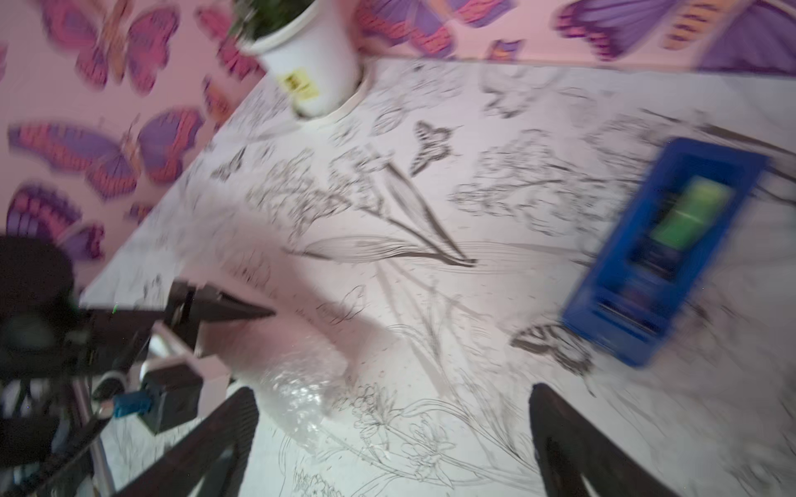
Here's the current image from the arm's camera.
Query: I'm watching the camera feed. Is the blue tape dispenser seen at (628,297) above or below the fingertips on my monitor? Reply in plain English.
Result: The blue tape dispenser seen at (628,297) appears above the fingertips in the 2D image.
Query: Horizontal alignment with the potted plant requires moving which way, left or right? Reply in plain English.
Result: To center on the potted plant, the arm must translate left.
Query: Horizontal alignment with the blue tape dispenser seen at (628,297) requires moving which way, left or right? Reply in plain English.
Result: To center on the blue tape dispenser, the arm must translate right.
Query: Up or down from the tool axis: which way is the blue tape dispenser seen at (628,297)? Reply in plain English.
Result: For pointing at the blue tape dispenser seen at (628,297), the required vertical shift in the end effector's frame is down.
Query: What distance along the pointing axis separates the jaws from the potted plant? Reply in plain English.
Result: For the fingertips to be even with the potted plant, the arm must advance 0.393 m.
